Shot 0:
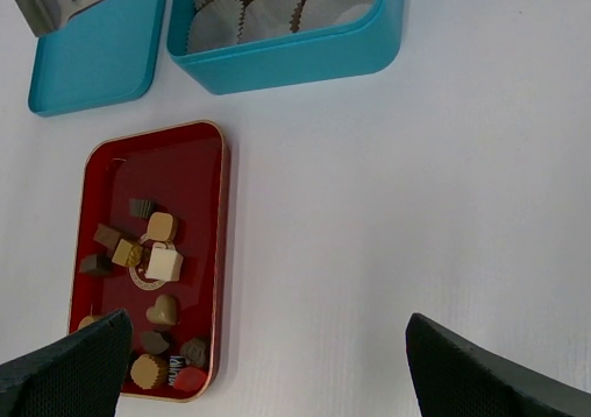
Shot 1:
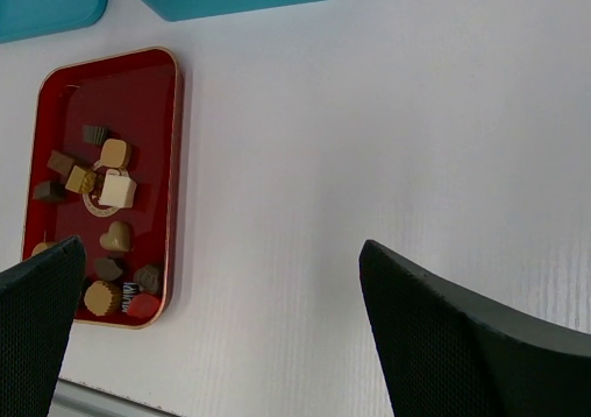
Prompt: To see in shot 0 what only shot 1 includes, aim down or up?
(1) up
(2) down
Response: (2) down

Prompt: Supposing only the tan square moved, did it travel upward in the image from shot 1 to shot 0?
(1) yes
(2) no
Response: (2) no

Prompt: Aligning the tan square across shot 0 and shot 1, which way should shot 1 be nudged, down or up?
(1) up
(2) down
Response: (2) down

